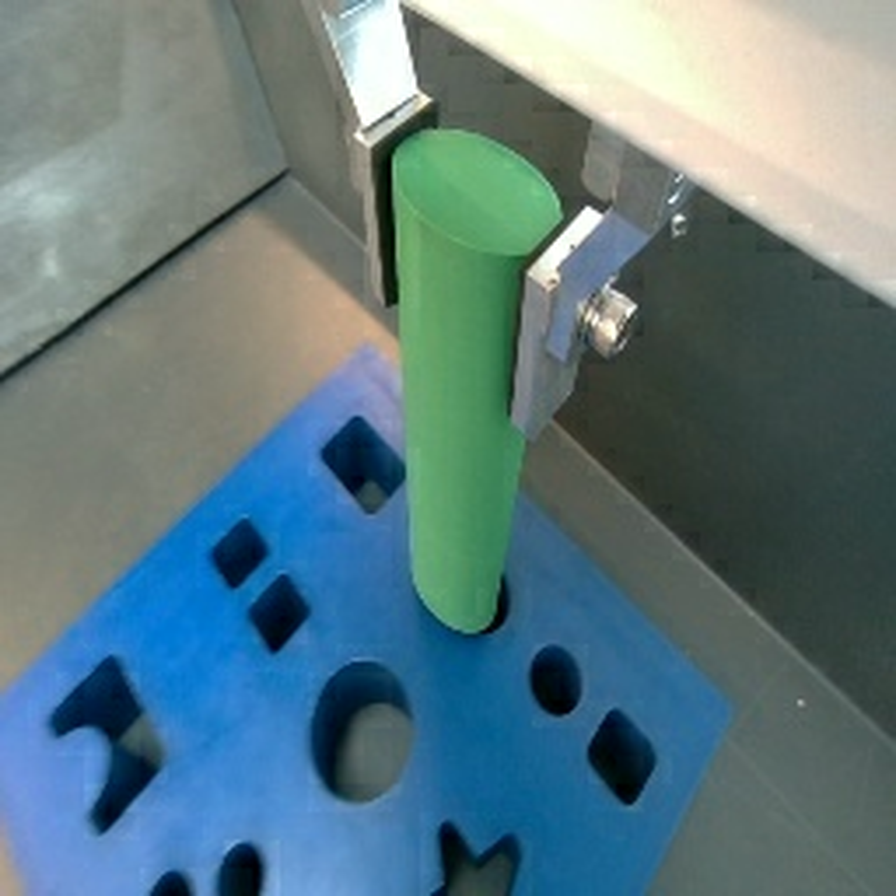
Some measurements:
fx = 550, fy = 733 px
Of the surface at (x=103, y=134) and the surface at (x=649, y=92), the surface at (x=103, y=134) is lower.
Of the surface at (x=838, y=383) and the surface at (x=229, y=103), the surface at (x=229, y=103) is lower.
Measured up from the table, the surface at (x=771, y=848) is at 0 millimeters.
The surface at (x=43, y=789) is 50 millimeters above the table.
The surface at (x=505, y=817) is 50 millimeters above the table.
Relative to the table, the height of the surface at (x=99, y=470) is 0 millimeters.
